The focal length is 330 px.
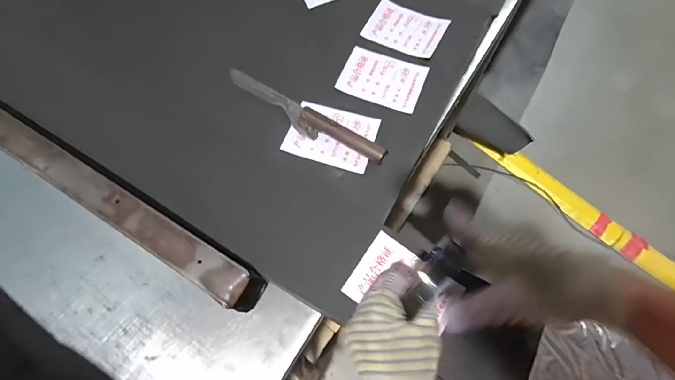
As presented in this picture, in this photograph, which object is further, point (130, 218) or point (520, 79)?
point (520, 79)

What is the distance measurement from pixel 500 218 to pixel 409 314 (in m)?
1.046

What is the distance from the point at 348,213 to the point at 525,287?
18.6 centimetres

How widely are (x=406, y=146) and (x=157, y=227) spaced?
28.7 cm

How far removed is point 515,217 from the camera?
1.187m

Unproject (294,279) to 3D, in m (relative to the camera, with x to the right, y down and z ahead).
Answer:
(-0.044, 0.092, 0.345)

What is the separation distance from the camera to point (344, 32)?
0.459 m

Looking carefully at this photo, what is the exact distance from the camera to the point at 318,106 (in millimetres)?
410

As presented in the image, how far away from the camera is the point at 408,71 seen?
1.408 ft

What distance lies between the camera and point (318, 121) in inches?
15.30

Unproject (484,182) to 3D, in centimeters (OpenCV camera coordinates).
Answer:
(54.6, -2.7, 124.0)

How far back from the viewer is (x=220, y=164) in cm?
43.1

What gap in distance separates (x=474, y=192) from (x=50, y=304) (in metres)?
1.192

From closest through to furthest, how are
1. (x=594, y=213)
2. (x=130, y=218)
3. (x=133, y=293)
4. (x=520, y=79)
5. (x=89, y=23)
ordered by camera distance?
(x=130, y=218), (x=133, y=293), (x=89, y=23), (x=594, y=213), (x=520, y=79)

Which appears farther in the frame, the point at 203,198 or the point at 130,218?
the point at 203,198

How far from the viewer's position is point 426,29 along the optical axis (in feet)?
1.486

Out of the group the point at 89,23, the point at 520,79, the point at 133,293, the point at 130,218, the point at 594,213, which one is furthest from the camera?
the point at 520,79

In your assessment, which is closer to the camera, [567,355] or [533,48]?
[567,355]

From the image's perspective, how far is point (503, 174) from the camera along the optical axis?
4.130ft

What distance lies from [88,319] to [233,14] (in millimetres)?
470

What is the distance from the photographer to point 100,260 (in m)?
0.407

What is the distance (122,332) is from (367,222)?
30.1 centimetres

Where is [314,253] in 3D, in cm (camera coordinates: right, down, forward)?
(-2.5, 6.8, 36.1)
